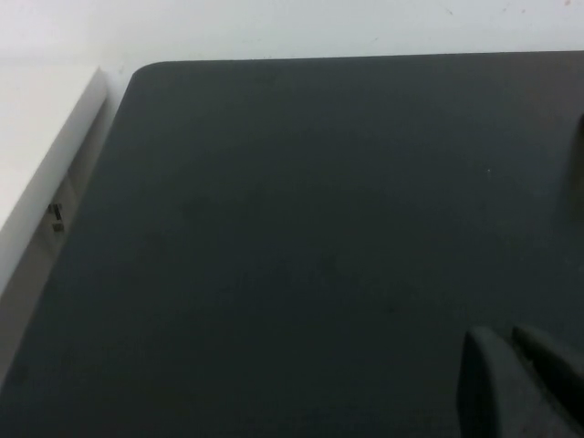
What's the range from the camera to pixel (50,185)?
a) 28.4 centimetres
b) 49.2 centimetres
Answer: b) 49.2 centimetres
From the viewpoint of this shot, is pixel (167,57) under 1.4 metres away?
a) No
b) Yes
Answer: b) Yes
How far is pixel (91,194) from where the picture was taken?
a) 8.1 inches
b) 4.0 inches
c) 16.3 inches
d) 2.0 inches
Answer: c) 16.3 inches
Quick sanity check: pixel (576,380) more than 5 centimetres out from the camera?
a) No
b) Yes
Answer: b) Yes
